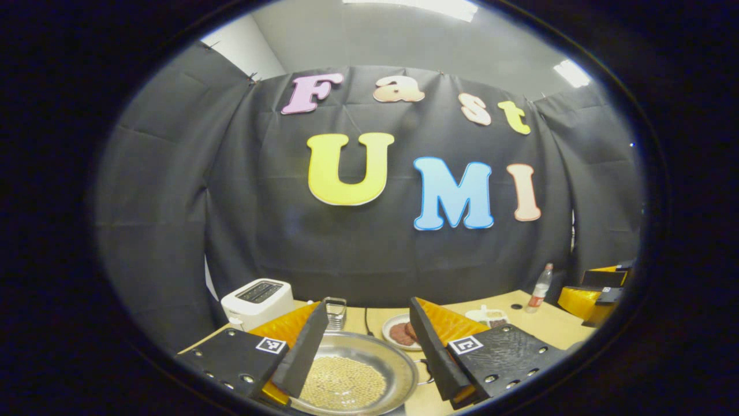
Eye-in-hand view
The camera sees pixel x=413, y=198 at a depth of 69.3 centimetres.
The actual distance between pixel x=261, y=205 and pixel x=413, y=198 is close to 62.0 centimetres.
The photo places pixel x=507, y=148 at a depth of 71.1 centimetres.
